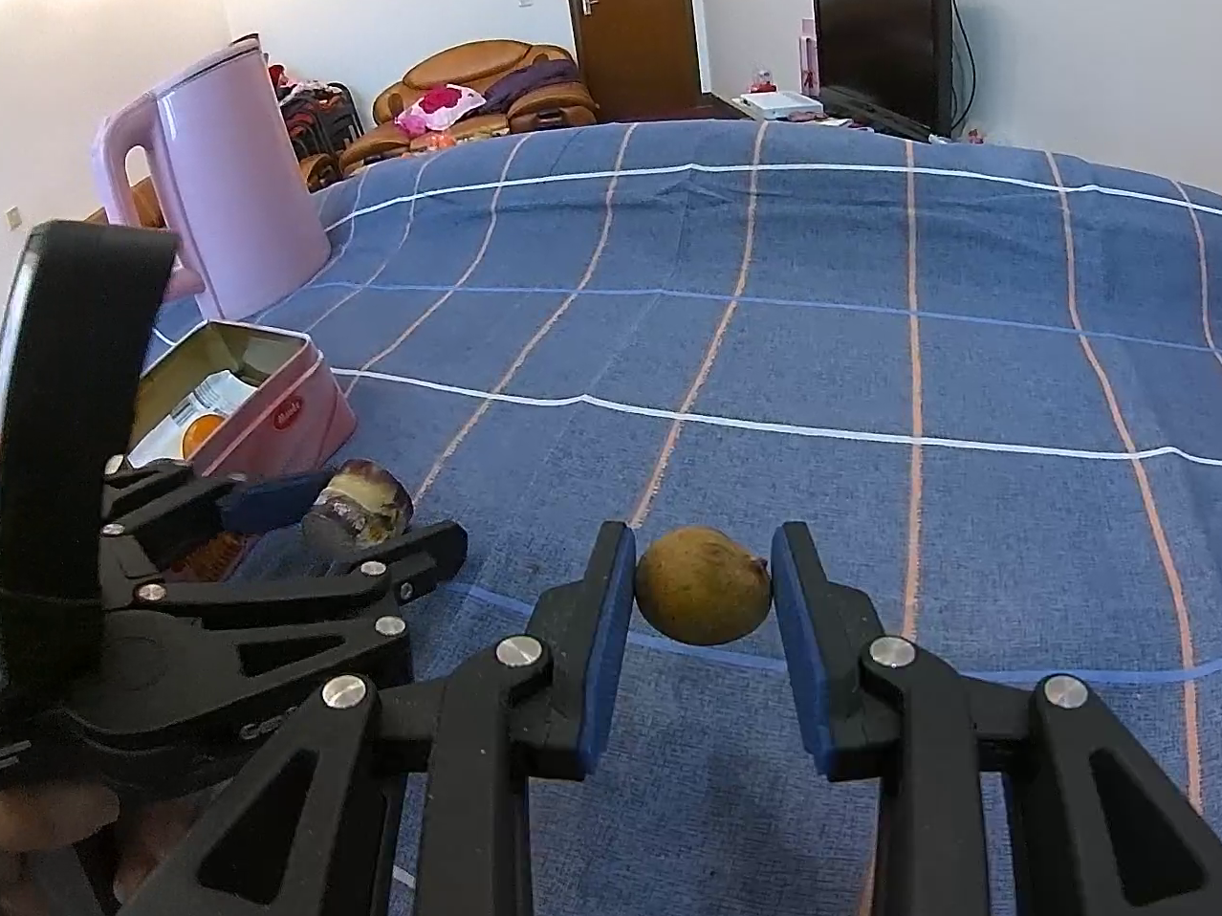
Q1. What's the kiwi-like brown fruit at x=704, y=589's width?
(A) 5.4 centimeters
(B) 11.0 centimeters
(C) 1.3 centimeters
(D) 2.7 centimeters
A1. (D)

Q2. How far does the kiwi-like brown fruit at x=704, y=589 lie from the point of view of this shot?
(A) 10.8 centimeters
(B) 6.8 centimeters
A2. (A)

